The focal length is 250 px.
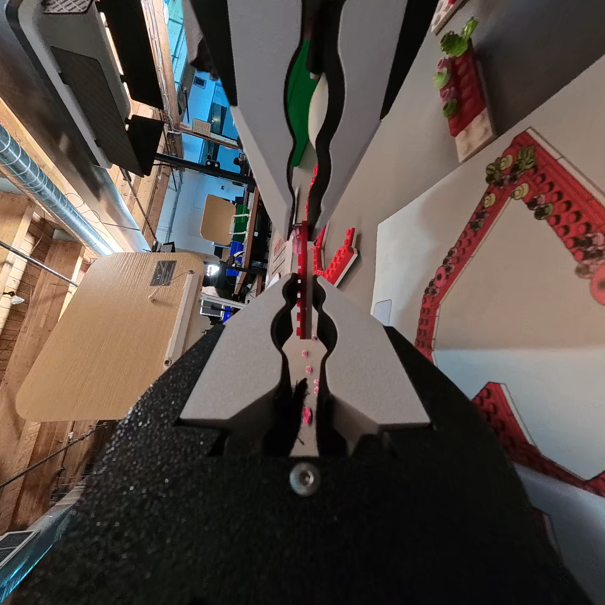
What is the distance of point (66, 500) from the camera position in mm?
4037

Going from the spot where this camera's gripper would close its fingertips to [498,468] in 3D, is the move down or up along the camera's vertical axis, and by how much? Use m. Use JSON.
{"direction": "down", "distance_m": 0.051}

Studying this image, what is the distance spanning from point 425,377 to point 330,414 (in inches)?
1.21

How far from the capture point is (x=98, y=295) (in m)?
0.49

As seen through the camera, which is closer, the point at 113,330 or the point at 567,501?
the point at 567,501

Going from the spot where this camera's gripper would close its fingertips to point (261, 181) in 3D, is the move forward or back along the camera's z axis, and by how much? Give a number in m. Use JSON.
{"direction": "back", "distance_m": 0.034}

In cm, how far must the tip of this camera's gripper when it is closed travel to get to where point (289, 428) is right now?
20.3

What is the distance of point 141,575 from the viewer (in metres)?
0.04

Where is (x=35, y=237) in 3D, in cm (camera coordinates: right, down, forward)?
(-362.8, -88.4, 344.8)

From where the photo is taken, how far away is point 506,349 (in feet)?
0.30

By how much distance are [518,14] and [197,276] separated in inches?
20.41

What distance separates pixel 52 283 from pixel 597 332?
17.027ft

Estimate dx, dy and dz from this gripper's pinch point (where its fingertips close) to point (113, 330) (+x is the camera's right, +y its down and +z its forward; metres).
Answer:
(-0.340, 0.065, 0.303)

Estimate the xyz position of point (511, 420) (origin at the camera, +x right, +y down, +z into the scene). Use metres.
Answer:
(0.070, 0.039, 0.085)

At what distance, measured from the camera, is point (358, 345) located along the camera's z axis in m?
0.09

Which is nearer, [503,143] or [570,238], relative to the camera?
[570,238]

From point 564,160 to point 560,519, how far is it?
10.9cm

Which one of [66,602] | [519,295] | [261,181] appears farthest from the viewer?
[261,181]

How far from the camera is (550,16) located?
96 mm

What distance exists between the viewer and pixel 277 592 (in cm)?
3.7

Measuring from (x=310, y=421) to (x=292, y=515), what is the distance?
219mm

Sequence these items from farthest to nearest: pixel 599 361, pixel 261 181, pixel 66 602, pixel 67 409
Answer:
pixel 67 409 > pixel 261 181 > pixel 599 361 > pixel 66 602

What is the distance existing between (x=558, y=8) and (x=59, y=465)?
6621 mm

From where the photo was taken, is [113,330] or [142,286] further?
[142,286]

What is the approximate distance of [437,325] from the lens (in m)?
0.12

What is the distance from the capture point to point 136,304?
488 millimetres

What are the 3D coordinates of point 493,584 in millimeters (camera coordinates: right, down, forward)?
(29, 43, 38)
